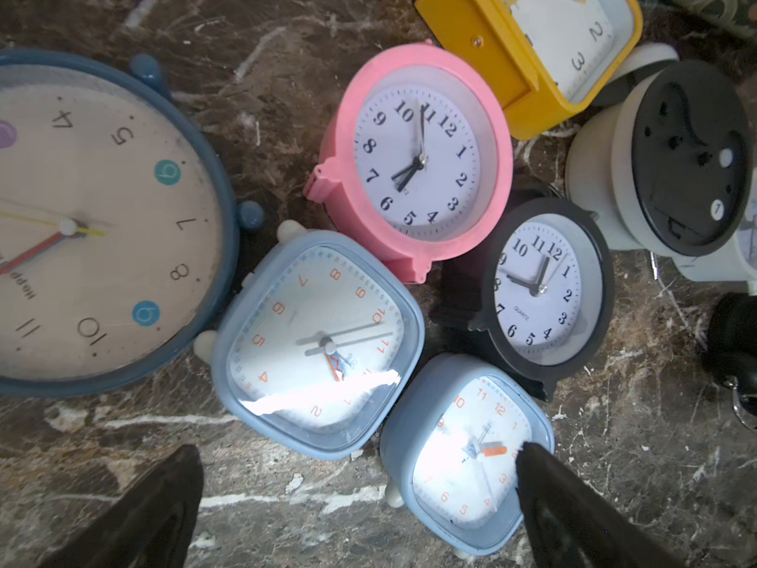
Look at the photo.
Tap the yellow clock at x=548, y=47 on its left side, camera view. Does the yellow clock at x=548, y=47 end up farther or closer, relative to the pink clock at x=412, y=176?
Farther
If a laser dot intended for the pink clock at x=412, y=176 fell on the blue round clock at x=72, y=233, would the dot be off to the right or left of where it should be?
Left
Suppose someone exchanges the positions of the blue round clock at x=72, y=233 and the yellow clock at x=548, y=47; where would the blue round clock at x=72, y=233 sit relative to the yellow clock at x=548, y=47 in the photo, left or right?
Right
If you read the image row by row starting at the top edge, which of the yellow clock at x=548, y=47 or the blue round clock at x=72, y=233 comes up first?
The yellow clock
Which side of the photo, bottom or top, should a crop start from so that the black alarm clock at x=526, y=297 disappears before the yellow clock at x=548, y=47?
Bottom
